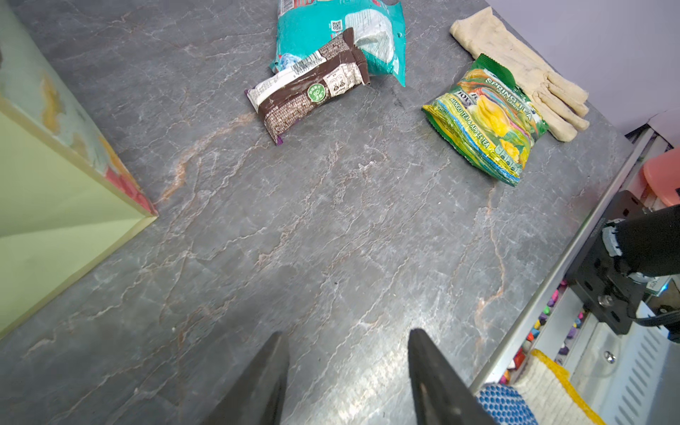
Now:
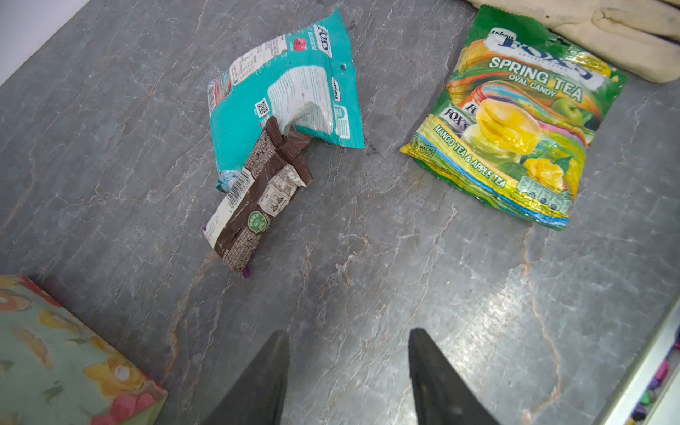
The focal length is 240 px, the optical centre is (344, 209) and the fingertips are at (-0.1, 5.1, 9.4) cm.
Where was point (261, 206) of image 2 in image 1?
[325, 81]
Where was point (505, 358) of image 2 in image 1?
[471, 261]
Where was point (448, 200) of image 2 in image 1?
[445, 154]
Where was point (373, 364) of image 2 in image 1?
[377, 241]
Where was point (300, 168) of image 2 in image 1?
[363, 71]
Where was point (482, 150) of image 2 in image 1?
[478, 122]
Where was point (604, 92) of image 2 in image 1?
[539, 126]
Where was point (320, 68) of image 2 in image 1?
[389, 22]
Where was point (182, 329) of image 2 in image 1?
[193, 165]
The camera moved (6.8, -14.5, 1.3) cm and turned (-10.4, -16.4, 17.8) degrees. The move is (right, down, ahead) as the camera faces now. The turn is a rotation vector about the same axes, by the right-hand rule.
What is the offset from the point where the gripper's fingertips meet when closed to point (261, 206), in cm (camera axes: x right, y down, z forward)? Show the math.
Same point in image 1: (325, 81)
Lens distortion: small
Corrected for the turn = (325, 81) rotated by (10.4, 16.4, -17.8) degrees = (345, 23)
Shift in y = 23 - 206 = -183 px
Pixels from centre = 23 - 209 = -186 px
Depth = (focal length * move down - pixels from centre * move ahead) / shift = (240 * (-14.5) - (-186) * 1.3) / (-183) = (-3480 - (-241.8)) / (-183) = -3238.2 / (-183) = 17.7 cm
Right of the camera = (x - centre x) * depth / focal length = (261 - 344) * 17.7 / 240 = -6.1 cm
Down from the camera = (y - centre y) * depth / focal length = (206 - 209) * 17.7 / 240 = -0.2 cm
Offset = (right, down, depth) - fingertips = (-6.1, -0.2, 17.7) - (-0.1, 5.1, 9.4) = (-6.0, -5.3, 8.3) cm
Between the fingers? no
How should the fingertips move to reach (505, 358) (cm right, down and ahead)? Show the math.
Same point in image 1: (471, 261)
Lens distortion: small
Corrected for the turn = (471, 261) rotated by (10.4, 16.4, -17.8) degrees = (581, 161)
Shift in y = 161 - 358 = -197 px
Pixels from centre = 161 - 209 = -48 px
Depth = (focal length * move down - pixels from centre * move ahead) / shift = (240 * (-14.5) - (-48) * 1.3) / (-197) = (-3480 - (-62.4)) / (-197) = -3417.6 / (-197) = 17.3 cm
Right of the camera: about 11.6 cm
Down from the camera: about 10.0 cm
Offset = (right, down, depth) - fingertips = (11.6, 10.0, 17.3) - (-0.1, 5.1, 9.4) = (11.7, 4.9, 7.9) cm
Between the fingers? no
